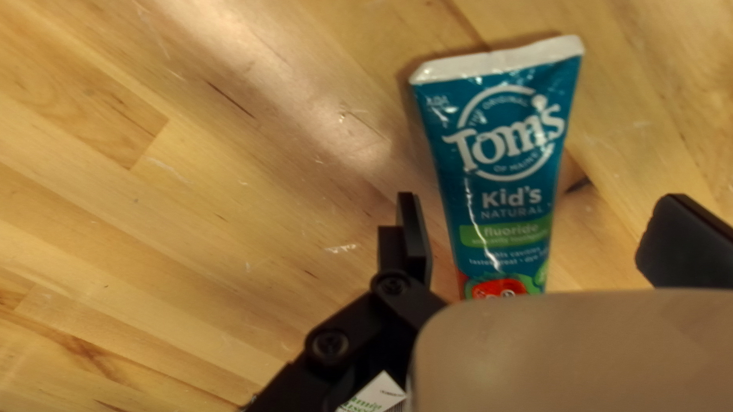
(1) which is deeper the surface at (518, 346) or the surface at (667, 222)
Answer in JSON.
Solution: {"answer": "surface at (667, 222)"}
(2) Find the distance between the surface at (667, 222) and the surface at (518, 346). In cm, please. Answer in JSON.
Solution: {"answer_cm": 10.2}
(3) Determine whether the surface at (86, 302) or the surface at (517, 350) is closer to the camera. Answer in JSON.
Solution: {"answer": "surface at (517, 350)"}
(4) What's the depth to the surface at (122, 153) in cm? Answer in JSON.
Solution: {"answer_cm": 16.8}
(5) How far is the surface at (452, 207) from where the picture was taken in cm? Answer in JSON.
Solution: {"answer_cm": 16.0}
(6) How much distance separates the camera from the surface at (320, 67) in cm? Answer in JSON.
Solution: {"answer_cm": 14.6}
